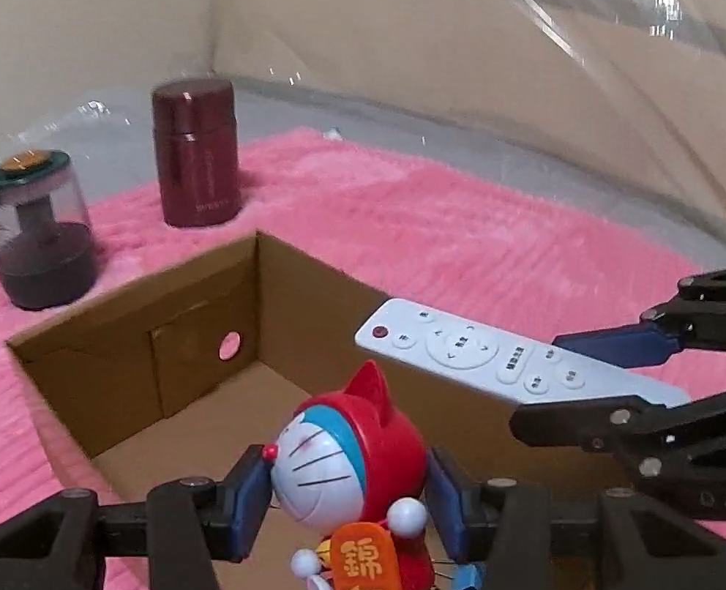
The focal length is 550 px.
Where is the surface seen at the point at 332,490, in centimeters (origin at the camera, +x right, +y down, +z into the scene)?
(-0.7, 4.7, 12.7)

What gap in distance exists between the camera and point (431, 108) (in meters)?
1.135

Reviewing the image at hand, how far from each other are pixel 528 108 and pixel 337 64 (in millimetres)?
498

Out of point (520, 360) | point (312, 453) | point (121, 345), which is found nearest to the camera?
point (312, 453)

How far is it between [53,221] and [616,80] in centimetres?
92.3

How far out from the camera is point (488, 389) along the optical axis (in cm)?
20.1

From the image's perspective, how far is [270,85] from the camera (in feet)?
4.490

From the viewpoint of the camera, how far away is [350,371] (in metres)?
0.410

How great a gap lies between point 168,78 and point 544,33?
3.321 feet

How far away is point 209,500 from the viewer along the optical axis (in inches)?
4.10

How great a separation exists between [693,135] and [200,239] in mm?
835

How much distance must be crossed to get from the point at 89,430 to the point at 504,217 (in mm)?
599

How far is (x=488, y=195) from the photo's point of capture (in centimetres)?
80.8

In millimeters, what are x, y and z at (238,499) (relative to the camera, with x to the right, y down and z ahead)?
(-26, 43, 107)

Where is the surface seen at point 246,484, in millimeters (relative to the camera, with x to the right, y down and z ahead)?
(-26, 42, 114)

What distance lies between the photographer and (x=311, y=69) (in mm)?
1301

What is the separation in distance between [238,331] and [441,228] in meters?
0.361

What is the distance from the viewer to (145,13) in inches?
49.13

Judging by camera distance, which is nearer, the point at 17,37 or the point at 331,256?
the point at 331,256

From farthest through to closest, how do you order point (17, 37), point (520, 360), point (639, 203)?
1. point (17, 37)
2. point (639, 203)
3. point (520, 360)

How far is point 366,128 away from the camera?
1.075 meters

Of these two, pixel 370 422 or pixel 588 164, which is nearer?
pixel 370 422

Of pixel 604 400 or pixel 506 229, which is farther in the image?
pixel 506 229
